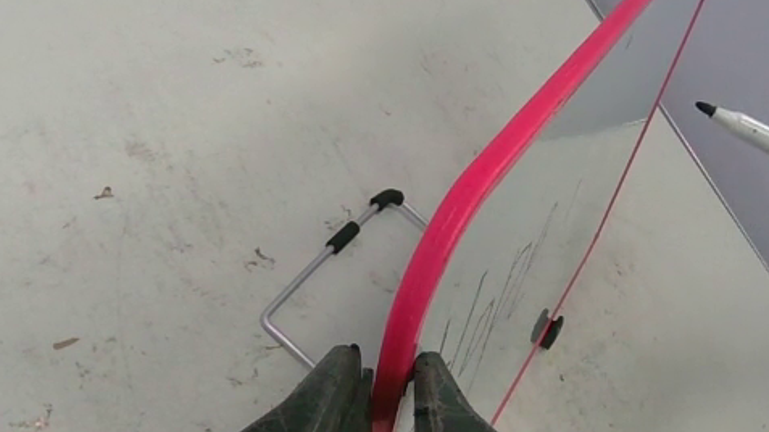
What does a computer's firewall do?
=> A firewall monitors network traffic and blocks connections that its rules don't allow.
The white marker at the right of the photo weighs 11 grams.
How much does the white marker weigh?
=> The white marker weighs 11 grams.
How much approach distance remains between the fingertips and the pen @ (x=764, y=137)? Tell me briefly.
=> Estimated 11.8 cm.
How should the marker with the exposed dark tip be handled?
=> Hold its barrel, avoiding the tip.
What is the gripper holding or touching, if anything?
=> The gripper's black fingers are at the pinkish-red curved edge of a thin, smooth object.
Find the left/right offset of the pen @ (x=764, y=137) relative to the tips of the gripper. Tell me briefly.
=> Approximately 13.0 cm to the right.
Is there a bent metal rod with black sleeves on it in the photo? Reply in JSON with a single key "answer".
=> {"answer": "yes"}
